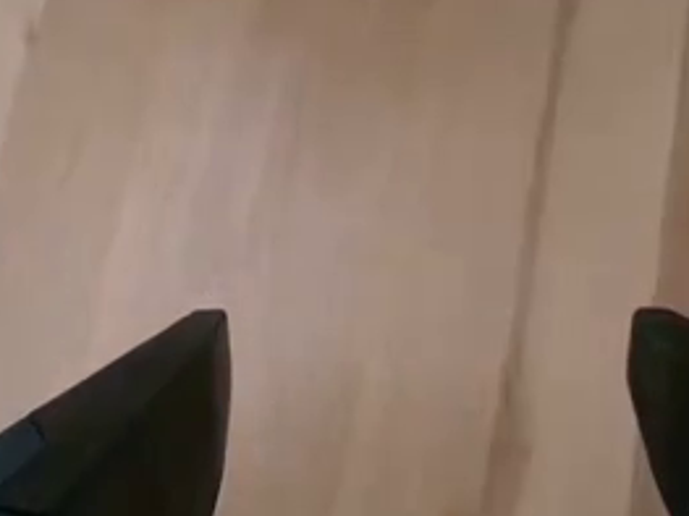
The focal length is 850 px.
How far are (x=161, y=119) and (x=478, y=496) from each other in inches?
6.66

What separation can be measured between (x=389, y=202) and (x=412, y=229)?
0.012 meters

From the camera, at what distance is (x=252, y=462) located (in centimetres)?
28.3

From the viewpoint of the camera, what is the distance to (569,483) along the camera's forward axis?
282mm

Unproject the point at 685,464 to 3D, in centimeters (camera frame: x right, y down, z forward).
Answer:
(3.6, 2.2, 9.1)

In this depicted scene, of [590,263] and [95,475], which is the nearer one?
[95,475]

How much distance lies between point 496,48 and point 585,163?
0.174 ft

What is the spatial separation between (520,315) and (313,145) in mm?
93

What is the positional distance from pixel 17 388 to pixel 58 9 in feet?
0.453

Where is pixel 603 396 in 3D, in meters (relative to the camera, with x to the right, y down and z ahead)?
(0.087, 0.046, 0.286)

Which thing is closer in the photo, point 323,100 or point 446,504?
point 446,504

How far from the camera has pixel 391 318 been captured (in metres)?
0.291

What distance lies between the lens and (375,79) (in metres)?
0.304

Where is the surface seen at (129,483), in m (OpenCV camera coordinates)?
(-0.018, 0.019, 0.073)

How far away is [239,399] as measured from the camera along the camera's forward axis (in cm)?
28.7

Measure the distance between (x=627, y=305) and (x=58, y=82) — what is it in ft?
0.709

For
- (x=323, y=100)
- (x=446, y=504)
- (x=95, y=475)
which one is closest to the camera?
(x=95, y=475)

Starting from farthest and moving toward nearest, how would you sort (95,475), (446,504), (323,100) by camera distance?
(323,100) → (446,504) → (95,475)

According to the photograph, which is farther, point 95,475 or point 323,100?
point 323,100

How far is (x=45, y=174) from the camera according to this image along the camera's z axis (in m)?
0.299

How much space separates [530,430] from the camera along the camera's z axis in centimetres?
28.4

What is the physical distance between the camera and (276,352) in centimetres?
28.9

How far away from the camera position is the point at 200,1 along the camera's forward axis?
310 millimetres
